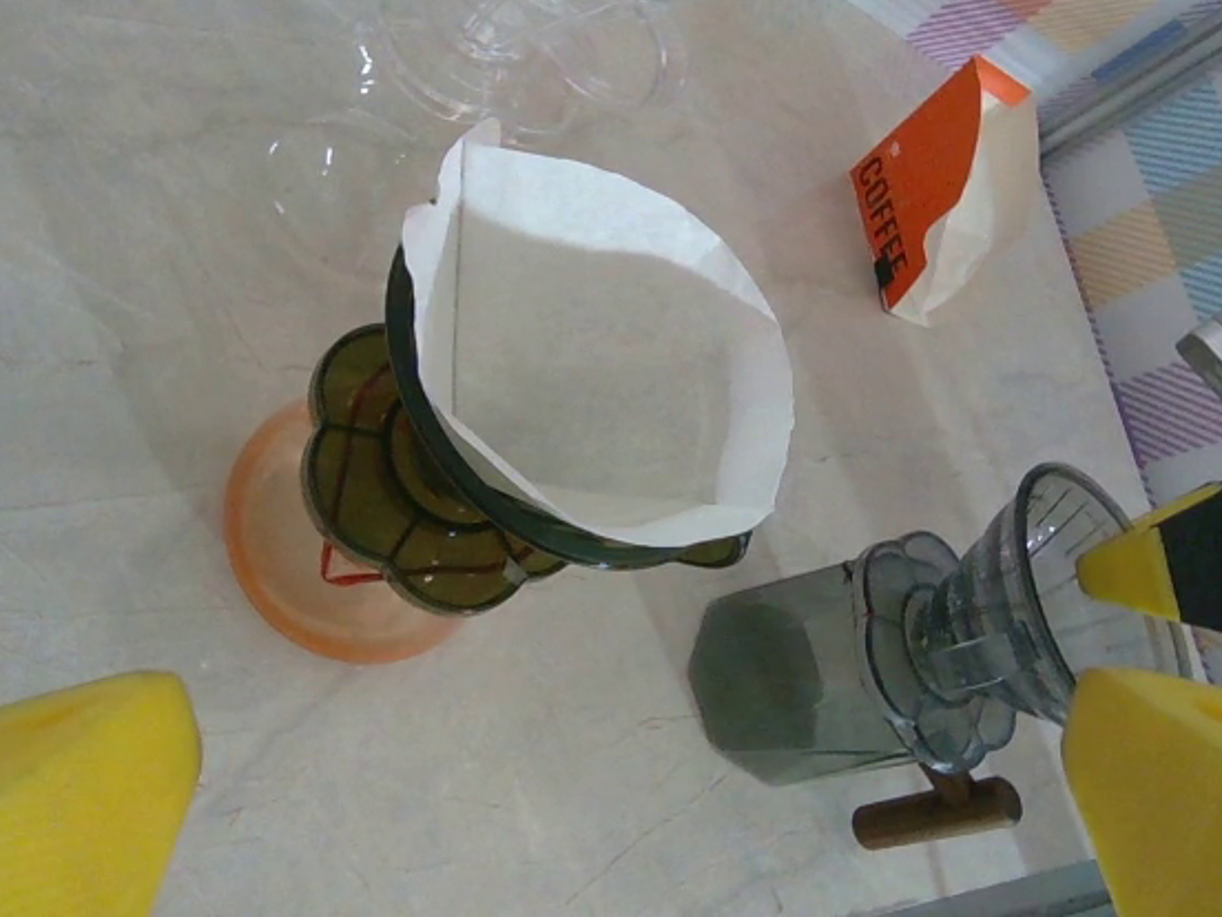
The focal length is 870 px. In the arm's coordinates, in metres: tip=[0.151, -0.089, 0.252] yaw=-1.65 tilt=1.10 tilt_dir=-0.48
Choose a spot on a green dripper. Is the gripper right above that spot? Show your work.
Green dripper: at (404, 464)
Going straight down, the gripper lands at: (143, 818)
Gap right in the image ≈ 0.029 m
Gap up in the image ≈ 0.090 m
Image right, in the arm's axes = (cos(yaw), sin(yaw)) = (cos(-1.65), sin(-1.65)) = (-0.079, -0.997)
Image up, in the arm's axes = (-sin(yaw), cos(yaw)) = (0.997, -0.079)
Move = gap right * image right + gap up * image up = 0.029 * (-0.079, -0.997) + 0.090 * (0.997, -0.079) = (0.087, -0.036) m
Target = tip + move = (0.151, -0.089) + (0.087, -0.036) = (0.238, -0.125) m
Length of the move = sqrt(0.087^2 + (-0.036)^2) = 0.094 m
Lined up (within 0.02 m)? 0.094 >= 0.02, so no
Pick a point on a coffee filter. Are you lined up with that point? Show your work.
Coffee filter: at (594, 375)
Going straight down, the gripper lands at: (143, 818)
Gap right in the image ≈ 0.063 m
Gap up in the image ≈ 0.109 m
Image right, in the arm's axes = (cos(yaw), sin(yaw)) = (cos(-1.65), sin(-1.65)) = (-0.079, -0.997)
Image up, in the arm's axes = (-sin(yaw), cos(yaw)) = (0.997, -0.079)
Move = gap right * image right + gap up * image up = 0.063 * (-0.079, -0.997) + 0.109 * (0.997, -0.079) = (0.104, -0.071) m
Target = tip + move = (0.151, -0.089) + (0.104, -0.071) = (0.255, -0.160) m
Length of the move = sqrt(0.104^2 + (-0.071)^2) = 0.126 m
Lined up (within 0.02 m)? 0.126 >= 0.02, so no
